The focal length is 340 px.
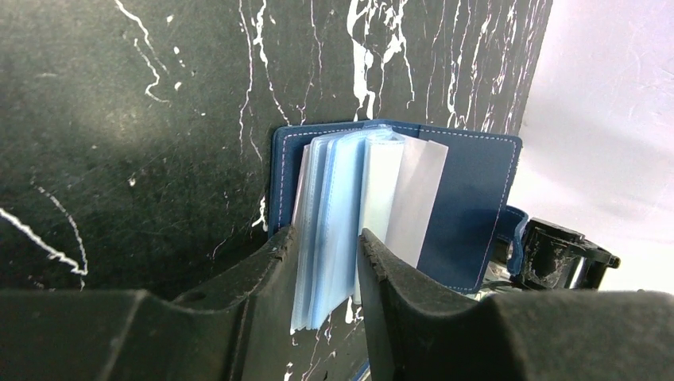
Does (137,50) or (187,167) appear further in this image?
(187,167)

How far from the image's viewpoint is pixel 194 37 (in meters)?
0.095

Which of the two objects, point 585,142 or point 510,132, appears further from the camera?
point 585,142

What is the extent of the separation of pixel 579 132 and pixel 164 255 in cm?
69.1

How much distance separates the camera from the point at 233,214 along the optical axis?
126 millimetres

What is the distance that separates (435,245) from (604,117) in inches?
21.75

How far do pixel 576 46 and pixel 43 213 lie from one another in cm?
70.1

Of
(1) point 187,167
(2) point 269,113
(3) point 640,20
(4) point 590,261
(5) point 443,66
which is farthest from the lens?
(3) point 640,20

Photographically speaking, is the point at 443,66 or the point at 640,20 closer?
the point at 443,66

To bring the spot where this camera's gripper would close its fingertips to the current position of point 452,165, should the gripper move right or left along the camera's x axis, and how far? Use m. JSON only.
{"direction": "right", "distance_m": 0.068}

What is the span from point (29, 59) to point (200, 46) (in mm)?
40

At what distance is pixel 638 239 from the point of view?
0.592 m

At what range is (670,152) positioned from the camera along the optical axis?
52.5cm

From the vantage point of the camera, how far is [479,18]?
279mm

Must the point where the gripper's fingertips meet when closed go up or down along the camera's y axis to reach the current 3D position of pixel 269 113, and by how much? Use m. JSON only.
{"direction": "up", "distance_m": 0.047}

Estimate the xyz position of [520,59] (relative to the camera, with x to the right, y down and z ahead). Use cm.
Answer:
(25.1, -17.7, 44.9)

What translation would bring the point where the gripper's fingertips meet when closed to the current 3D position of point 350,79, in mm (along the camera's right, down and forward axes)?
(12, -71, 11)

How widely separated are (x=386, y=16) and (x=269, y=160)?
0.098 meters

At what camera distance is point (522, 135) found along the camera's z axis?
64.7 centimetres

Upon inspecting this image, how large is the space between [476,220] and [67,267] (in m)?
0.187

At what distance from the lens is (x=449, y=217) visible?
7.67 inches

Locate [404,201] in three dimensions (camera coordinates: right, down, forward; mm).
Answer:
(37, 4, 173)

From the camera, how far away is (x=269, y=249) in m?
0.115

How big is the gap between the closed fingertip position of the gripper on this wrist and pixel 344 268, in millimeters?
31

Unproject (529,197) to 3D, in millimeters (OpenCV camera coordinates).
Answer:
(398, 7, 682)

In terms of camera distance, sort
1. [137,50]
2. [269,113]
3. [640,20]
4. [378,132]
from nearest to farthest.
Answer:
[137,50]
[269,113]
[378,132]
[640,20]

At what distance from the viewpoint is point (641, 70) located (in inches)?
20.07
